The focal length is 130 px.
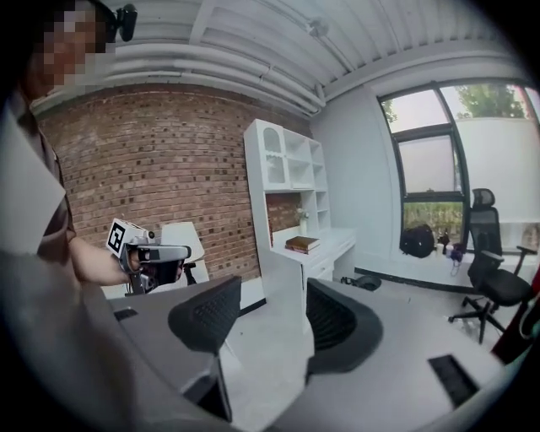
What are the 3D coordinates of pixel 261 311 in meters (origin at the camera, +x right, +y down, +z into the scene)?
(-0.134, 1.081, 1.248)

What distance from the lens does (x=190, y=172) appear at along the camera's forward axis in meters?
0.954

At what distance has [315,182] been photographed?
1.561m

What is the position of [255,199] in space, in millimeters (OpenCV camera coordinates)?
(-161, -157, 1149)

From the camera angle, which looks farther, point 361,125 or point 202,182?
point 361,125

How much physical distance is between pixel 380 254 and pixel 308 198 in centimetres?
125.5

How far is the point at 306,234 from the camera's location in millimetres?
1505

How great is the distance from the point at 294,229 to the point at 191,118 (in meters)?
1.644

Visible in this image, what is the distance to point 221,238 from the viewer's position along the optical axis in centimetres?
113.4

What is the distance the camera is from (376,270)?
141.6 centimetres

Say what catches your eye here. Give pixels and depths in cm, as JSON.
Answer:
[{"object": "lamp shade", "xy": [186, 235], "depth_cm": 50.6}]

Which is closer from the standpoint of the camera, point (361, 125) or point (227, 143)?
point (227, 143)

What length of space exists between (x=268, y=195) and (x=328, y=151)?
124.4cm

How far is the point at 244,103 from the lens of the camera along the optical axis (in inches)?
47.52

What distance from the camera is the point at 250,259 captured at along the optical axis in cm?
131.0

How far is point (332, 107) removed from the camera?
60.20 inches

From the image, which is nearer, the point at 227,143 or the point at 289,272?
the point at 289,272

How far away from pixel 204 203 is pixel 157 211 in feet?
1.313
